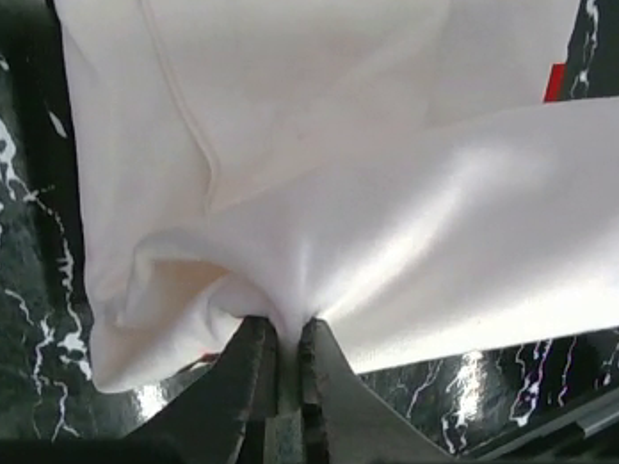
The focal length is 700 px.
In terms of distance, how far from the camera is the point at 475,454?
0.249ft

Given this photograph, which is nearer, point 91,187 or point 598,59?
point 91,187

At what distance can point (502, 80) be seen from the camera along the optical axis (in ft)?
1.090

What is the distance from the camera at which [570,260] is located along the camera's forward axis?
7.86 inches

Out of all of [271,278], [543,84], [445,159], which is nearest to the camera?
[271,278]

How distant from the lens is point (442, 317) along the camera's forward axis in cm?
17.6

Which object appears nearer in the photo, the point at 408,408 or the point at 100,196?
the point at 408,408

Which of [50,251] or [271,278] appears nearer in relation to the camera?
[271,278]

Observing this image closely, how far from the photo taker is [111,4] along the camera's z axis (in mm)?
234

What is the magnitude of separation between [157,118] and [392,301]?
0.133 meters

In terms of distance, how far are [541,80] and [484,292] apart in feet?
0.646

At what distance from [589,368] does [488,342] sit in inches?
14.32

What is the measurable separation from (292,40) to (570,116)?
0.369 feet

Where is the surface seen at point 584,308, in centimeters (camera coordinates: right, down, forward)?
(8.2, 2.3, 20.7)

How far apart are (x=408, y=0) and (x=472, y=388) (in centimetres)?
26.3

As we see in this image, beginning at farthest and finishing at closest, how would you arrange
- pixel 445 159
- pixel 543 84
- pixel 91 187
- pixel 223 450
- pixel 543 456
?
pixel 543 456
pixel 543 84
pixel 91 187
pixel 445 159
pixel 223 450

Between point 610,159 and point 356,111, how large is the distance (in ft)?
0.374

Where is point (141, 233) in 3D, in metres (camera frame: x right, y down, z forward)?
(-0.065, 0.001, 0.267)

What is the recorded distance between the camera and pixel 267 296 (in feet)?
0.460

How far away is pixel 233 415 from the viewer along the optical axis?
8.6cm

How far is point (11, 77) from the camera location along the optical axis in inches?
9.13

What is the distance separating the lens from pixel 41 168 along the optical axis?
0.251m

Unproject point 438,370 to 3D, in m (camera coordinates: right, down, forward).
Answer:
(0.078, 0.084, 0.421)
